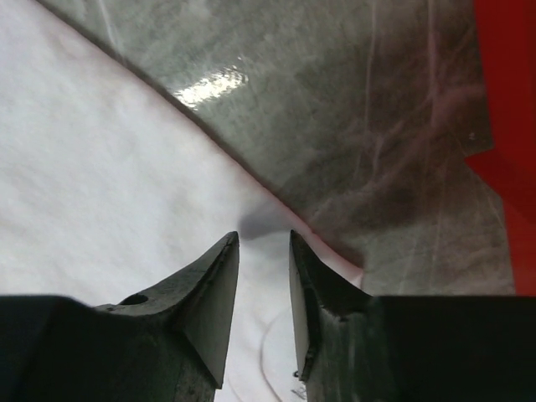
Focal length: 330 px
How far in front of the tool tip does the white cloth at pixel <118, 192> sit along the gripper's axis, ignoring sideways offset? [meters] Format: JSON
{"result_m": 0.019}

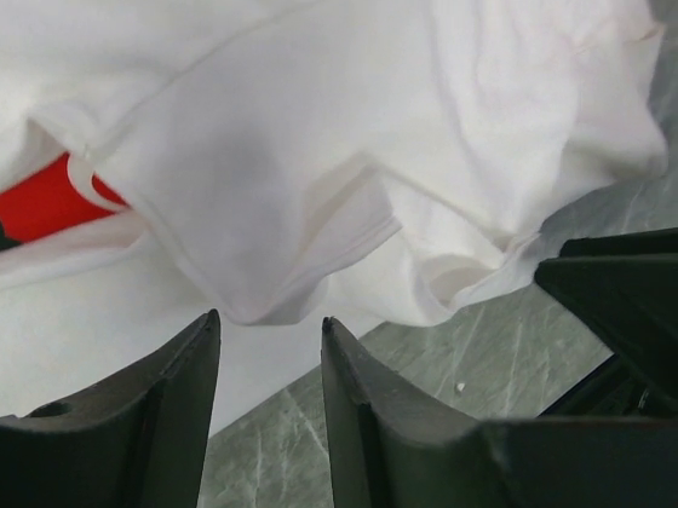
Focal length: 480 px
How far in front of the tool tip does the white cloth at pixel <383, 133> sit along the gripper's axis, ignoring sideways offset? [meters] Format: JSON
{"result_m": 0.102}

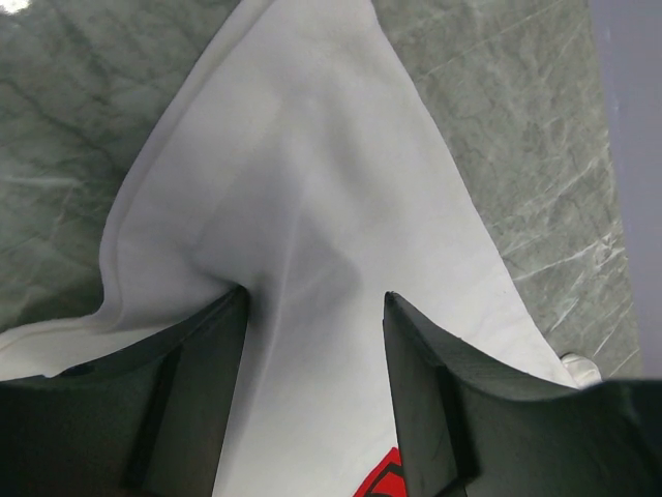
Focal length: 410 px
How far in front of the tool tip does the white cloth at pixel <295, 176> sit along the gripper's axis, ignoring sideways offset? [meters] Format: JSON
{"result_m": 0.030}

